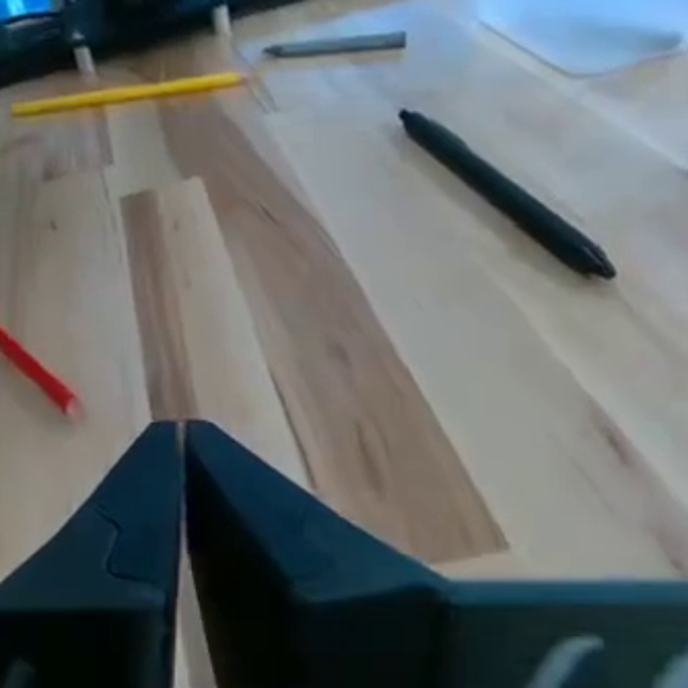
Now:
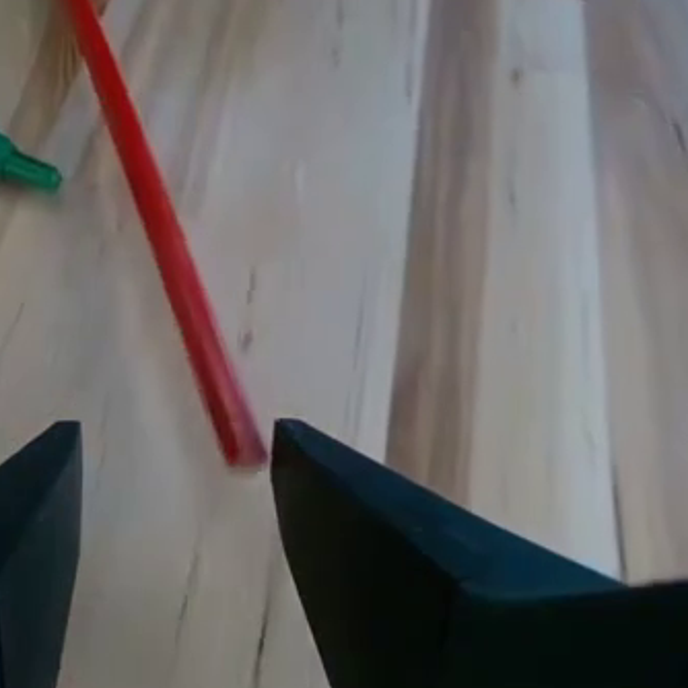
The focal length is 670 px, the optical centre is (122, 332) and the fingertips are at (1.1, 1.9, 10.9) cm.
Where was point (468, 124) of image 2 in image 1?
[156, 258]
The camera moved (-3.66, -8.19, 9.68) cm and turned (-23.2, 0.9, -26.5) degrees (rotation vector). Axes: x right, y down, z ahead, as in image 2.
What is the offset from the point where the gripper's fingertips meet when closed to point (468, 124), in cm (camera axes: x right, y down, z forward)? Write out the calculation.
Match in image 1: (156, 258)
Lens distortion: small
With the camera's turn undone = (156, 258) rotated by (23.2, -0.9, 26.5) degrees = (251, -10)
Shift in x = 251 − 468 = -217 px
Pixels from centre = 251 − 122 = 129 px
Depth = (focal length × move right − pixels from centre × move ahead) / shift = (670 × (-3.66) − 129 × 9.68) / (-217) = (-2452.2 − 1248.72) / (-217) = -3700.92 / (-217) = 17.1 cm
Right of the camera = (x − centre x) × depth / focal length = (468 − 122) × 17.1 / 670 = 8.8 cm
Down from the camera = (y − centre y) × depth / focal length = (124 − 332) × 17.1 / 670 = -5.3 cm
Offset = (right, down, depth) − fingertips = (8.8, -5.3, 17.1) − (1.1, 1.9, 10.9) = (7.7, -7.2, 6.2) cm
Would closing now pinch that exact spot? no
